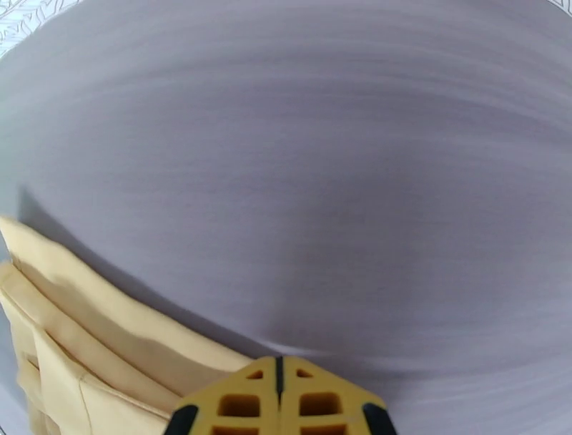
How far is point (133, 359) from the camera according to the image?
0.11 metres

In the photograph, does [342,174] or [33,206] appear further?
[33,206]

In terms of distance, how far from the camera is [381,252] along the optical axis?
0.10 m

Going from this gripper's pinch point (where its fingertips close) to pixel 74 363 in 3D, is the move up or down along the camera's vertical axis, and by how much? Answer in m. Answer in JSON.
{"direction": "down", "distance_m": 0.028}

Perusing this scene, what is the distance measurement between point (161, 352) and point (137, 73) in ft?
0.40

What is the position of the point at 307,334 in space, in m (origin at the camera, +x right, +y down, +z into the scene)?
(0.008, 0.041, 0.104)

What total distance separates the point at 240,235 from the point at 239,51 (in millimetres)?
71

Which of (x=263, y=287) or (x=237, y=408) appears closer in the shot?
(x=237, y=408)

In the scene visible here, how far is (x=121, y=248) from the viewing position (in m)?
0.12

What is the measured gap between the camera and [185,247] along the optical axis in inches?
4.32

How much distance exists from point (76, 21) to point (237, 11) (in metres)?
0.12

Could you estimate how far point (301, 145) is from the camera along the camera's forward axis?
0.330ft

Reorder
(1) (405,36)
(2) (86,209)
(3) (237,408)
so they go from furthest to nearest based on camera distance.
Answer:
(2) (86,209)
(1) (405,36)
(3) (237,408)

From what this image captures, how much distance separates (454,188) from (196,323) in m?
0.11

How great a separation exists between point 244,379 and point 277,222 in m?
0.05

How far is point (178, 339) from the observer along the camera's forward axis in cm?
10.8

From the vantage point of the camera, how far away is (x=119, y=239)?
11.5 cm

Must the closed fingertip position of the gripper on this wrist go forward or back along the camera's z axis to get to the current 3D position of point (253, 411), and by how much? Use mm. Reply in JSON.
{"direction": "back", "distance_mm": 19}

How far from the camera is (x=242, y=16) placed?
101 mm

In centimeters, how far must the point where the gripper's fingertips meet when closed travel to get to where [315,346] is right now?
1.7

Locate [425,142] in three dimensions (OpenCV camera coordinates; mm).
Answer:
(49, -27, 93)

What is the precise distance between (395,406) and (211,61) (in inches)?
6.24

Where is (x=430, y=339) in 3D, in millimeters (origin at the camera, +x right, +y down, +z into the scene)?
(55, 44, 96)

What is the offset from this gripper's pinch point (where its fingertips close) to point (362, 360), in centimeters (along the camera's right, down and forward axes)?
(2.7, 0.3, 1.1)

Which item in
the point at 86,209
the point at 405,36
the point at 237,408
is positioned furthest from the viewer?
the point at 86,209

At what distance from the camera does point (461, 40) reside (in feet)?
0.28
